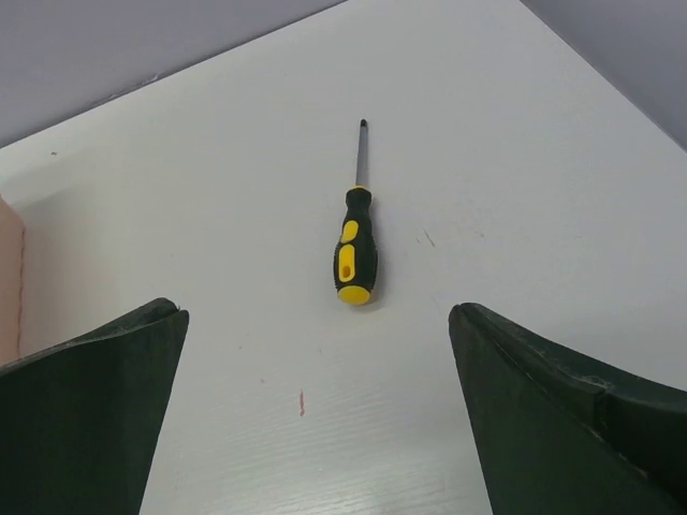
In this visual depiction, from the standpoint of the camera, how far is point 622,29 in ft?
1.329

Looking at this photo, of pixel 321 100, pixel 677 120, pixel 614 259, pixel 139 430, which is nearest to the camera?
pixel 139 430

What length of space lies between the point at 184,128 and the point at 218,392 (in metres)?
0.315

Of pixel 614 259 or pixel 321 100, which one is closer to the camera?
pixel 614 259

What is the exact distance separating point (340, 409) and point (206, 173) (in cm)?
27.1

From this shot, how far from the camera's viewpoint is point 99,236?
42.9 cm

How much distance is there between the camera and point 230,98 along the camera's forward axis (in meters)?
0.509

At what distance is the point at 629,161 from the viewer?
0.329 meters

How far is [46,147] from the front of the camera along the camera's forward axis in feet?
1.805

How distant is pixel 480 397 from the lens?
0.407 ft

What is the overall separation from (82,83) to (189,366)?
475mm

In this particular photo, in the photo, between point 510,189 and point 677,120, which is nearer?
point 510,189

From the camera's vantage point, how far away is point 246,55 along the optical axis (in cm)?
55.5

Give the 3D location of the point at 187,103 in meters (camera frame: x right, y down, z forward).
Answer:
(-0.181, -0.178, 0.526)

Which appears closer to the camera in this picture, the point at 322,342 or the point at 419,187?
the point at 322,342

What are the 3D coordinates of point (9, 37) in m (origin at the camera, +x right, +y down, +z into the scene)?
(-0.402, -0.265, 0.532)

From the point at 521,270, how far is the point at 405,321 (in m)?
0.081

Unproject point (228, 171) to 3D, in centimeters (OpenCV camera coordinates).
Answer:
(-11.0, -8.2, 43.7)

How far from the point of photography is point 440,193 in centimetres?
35.5

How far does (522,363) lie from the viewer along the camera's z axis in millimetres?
99

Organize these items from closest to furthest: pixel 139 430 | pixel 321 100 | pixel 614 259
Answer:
pixel 139 430, pixel 614 259, pixel 321 100

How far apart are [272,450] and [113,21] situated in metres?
0.539

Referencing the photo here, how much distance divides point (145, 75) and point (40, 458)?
636 mm
